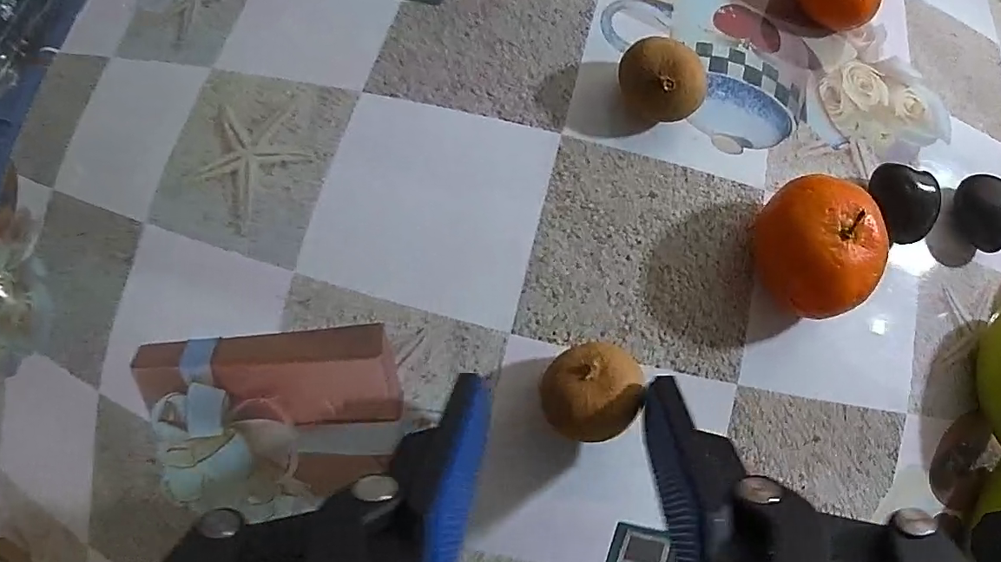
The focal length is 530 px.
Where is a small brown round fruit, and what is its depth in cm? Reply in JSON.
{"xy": [660, 74], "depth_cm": 14.3}
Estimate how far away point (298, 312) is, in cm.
14.1
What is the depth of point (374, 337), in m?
0.141
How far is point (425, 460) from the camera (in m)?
0.086
